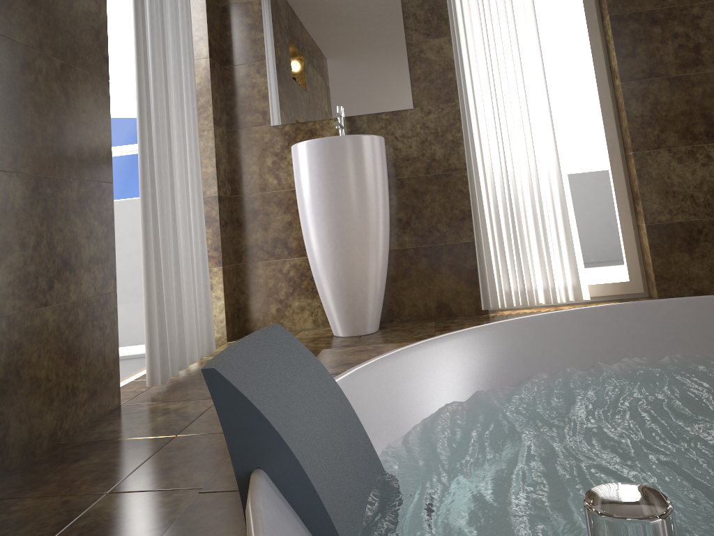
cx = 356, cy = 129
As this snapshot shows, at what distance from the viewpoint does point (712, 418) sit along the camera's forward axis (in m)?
1.09

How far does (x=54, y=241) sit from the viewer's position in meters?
1.69

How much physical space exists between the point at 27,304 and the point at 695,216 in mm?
2831

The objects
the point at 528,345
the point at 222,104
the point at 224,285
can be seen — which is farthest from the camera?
the point at 222,104

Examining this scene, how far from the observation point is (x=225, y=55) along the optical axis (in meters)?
3.34

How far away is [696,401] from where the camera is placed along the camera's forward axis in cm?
119

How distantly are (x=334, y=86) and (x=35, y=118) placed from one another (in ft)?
5.73

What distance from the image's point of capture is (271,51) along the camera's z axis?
330 centimetres

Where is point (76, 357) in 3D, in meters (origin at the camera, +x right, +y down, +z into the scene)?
(-0.81, 0.66, 1.73)

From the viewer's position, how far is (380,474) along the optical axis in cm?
99

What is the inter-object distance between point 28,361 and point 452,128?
216 cm

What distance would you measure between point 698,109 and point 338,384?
2.60m

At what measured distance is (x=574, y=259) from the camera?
2.90 metres

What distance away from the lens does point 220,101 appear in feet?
10.6

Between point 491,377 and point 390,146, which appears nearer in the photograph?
point 491,377

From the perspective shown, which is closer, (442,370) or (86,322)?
(442,370)

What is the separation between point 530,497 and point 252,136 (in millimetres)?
2574

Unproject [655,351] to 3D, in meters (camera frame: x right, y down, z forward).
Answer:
(0.77, 0.57, 1.55)

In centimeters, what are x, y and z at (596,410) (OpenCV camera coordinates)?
(47, 55, 119)

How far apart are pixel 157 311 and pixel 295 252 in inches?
42.4

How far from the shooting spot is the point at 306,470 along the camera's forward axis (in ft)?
2.39

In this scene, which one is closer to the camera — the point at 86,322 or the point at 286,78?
the point at 86,322

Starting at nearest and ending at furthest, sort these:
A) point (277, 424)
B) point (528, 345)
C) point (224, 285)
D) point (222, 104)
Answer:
1. point (277, 424)
2. point (528, 345)
3. point (224, 285)
4. point (222, 104)
